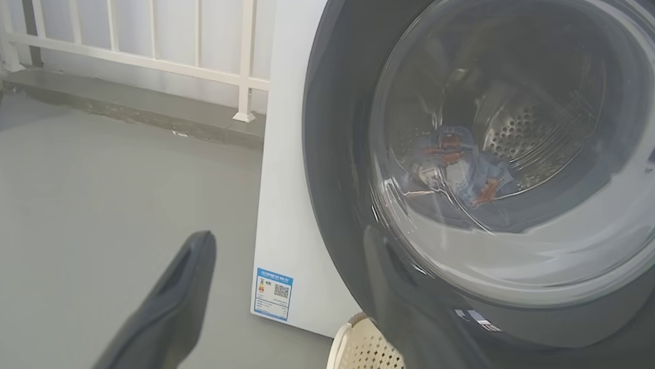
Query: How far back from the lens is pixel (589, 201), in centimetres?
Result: 48.8
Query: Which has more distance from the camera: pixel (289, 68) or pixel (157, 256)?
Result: pixel (157, 256)
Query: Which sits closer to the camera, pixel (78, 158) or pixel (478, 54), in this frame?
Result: pixel (478, 54)
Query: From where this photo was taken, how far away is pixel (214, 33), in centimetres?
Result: 116.9
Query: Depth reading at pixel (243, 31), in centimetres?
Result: 111.8
